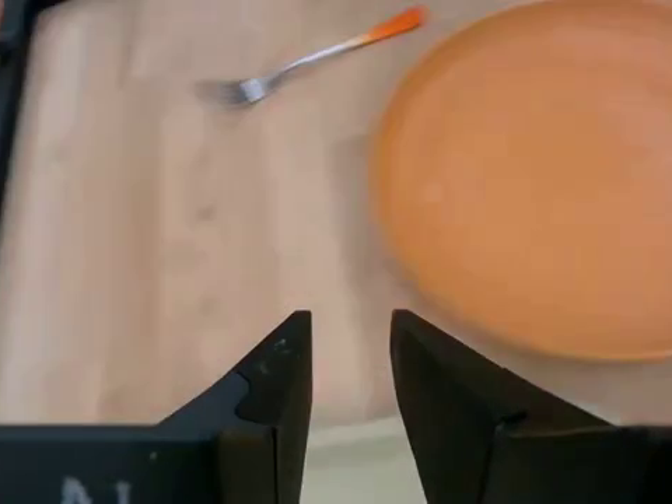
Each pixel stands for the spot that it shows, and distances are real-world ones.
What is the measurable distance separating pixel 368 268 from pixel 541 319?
0.11 m

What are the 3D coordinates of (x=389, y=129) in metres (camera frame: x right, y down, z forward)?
(0.038, -0.088, 0.331)

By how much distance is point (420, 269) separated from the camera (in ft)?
0.97

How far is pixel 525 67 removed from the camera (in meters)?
0.33

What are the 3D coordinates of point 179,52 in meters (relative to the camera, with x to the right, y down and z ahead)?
(-0.146, -0.187, 0.416)

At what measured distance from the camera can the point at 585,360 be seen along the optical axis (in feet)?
0.85

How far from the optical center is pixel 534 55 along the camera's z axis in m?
0.32

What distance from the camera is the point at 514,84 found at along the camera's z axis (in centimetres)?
32.4

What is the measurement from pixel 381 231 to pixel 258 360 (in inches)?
9.46

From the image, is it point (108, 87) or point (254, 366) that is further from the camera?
point (108, 87)

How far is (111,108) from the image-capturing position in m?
0.41

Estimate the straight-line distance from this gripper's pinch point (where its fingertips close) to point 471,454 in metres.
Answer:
0.05

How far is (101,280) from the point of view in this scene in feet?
1.12

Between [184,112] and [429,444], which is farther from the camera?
[184,112]

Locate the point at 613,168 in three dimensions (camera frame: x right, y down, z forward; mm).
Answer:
(175, -53, 295)

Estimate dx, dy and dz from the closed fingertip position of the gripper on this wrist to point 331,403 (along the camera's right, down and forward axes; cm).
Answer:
(-0.7, 7.3, 16.6)

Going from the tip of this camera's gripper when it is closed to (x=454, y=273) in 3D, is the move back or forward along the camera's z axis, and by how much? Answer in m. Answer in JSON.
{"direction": "forward", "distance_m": 0.181}

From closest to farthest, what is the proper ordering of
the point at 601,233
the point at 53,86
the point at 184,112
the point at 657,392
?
the point at 657,392
the point at 601,233
the point at 184,112
the point at 53,86

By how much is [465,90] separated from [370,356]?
0.20 metres

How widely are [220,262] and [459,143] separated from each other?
190 mm

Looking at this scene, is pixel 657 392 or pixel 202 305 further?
pixel 202 305

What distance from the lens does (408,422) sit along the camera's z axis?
0.09 meters

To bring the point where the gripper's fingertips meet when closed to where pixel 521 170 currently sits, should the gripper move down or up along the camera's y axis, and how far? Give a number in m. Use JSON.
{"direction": "up", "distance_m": 0.074}

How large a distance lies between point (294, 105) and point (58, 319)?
25.0 cm

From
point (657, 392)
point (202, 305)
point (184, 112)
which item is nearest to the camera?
point (657, 392)

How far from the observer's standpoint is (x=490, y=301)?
0.28 m

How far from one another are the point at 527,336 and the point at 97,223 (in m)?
0.33
